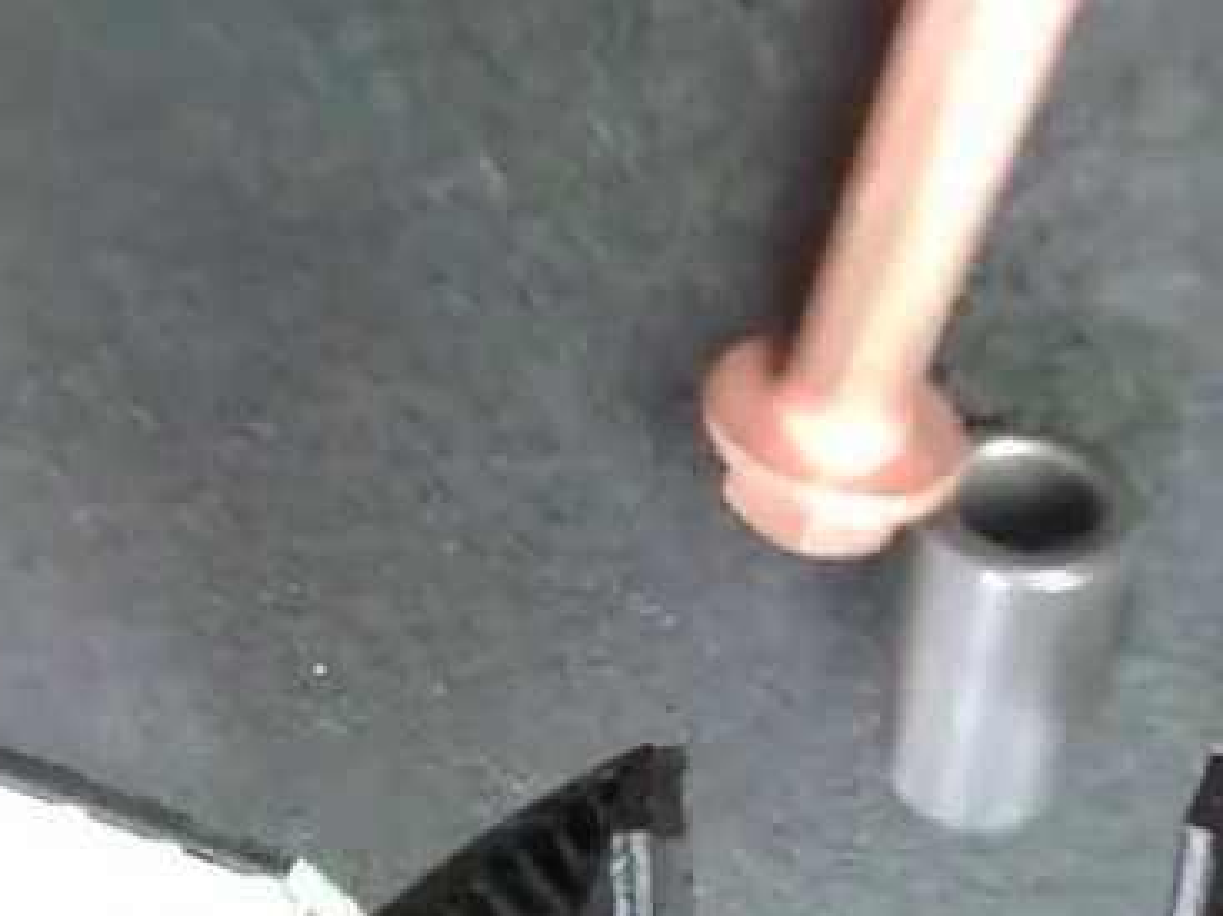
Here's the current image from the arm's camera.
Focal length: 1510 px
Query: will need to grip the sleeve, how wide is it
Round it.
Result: around 2 centimeters
